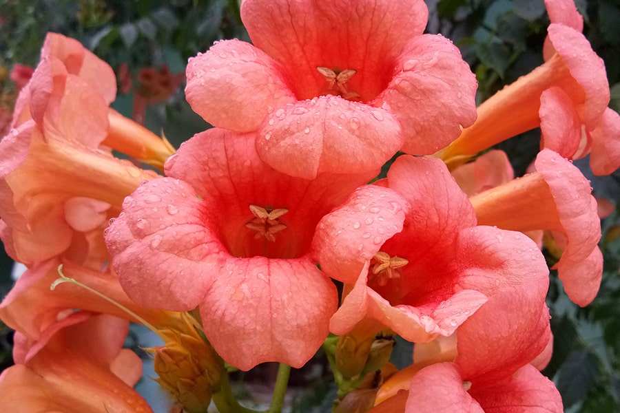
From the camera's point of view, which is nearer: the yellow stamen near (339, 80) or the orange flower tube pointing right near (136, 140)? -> yellow stamen
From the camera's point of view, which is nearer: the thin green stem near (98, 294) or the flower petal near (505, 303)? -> flower petal
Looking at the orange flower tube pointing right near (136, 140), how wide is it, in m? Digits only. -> 0.010
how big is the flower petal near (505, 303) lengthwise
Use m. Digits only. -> 0.033
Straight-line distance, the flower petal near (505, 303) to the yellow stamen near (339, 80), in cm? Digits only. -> 7.5
